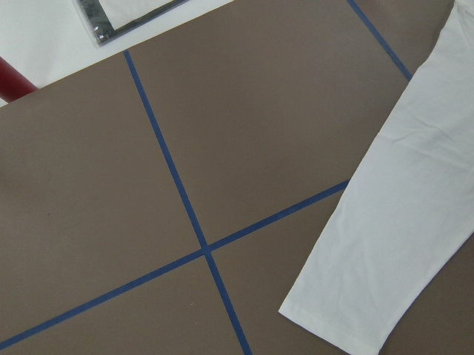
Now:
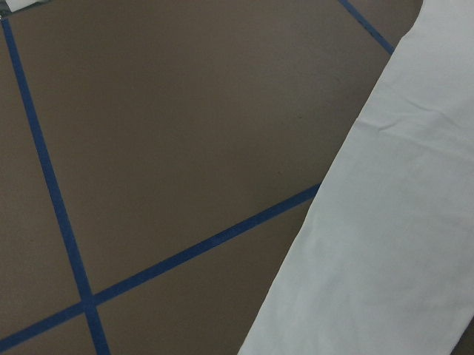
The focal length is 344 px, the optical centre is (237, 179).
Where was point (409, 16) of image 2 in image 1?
[427, 47]
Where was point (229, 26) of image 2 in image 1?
[288, 57]
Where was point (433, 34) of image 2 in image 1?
[444, 63]
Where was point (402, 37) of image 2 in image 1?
[419, 67]
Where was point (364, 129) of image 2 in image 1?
[382, 140]
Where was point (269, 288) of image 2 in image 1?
[314, 245]
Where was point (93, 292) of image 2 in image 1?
[208, 243]
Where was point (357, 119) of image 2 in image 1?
[378, 133]
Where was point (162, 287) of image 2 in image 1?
[248, 242]
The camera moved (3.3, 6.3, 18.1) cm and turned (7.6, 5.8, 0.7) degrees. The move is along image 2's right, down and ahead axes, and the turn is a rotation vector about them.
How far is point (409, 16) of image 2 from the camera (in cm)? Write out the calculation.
In image 1: (427, 47)
Lens distortion: small
With the camera's turn undone = (427, 47) rotated by (-7.6, -5.8, -0.7) degrees = (376, 100)
Parallax in y = 100 − 16 = 84 px
Pixels from centre = 100 − 179 = -79 px
Depth = (focal length × move down − pixels from centre × move ahead) ÷ parallax = (344 × 6.3 − (-79) × 18.1) ÷ 84 = (2167.2 − (-1429.9)) ÷ 84 = 3597.1 ÷ 84 = 42.8 cm
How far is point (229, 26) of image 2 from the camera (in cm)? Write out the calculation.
In image 1: (288, 57)
Lens distortion: small
With the camera's turn undone = (288, 57) rotated by (-7.6, -5.8, -0.7) degrees = (250, 107)
Parallax in y = 107 − 26 = 81 px
Pixels from centre = 107 − 179 = -72 px
Depth = (focal length × move down − pixels from centre × move ahead) ÷ parallax = (344 × 6.3 − (-72) × 18.1) ÷ 81 = (2167.2 − (-1303.2)) ÷ 81 = 3470.4 ÷ 81 = 42.8 cm
